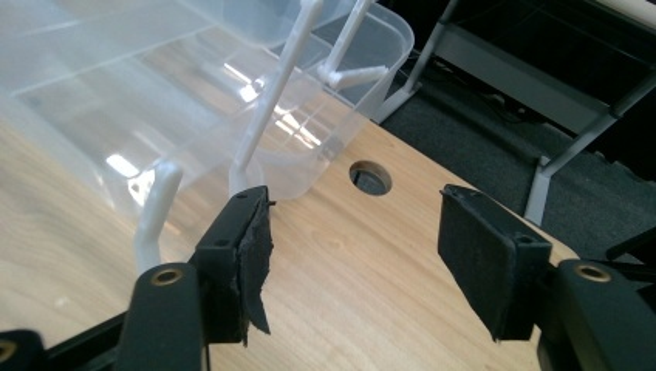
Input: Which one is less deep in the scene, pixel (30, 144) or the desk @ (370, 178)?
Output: Pixel (30, 144)
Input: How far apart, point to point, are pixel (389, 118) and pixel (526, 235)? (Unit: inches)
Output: 59.6 in
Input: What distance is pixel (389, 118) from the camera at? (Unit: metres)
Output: 1.531 m
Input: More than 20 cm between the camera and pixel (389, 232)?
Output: Yes
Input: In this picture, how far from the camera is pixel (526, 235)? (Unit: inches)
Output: 2.7 in
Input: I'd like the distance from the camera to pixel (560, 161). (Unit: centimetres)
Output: 144.6 cm
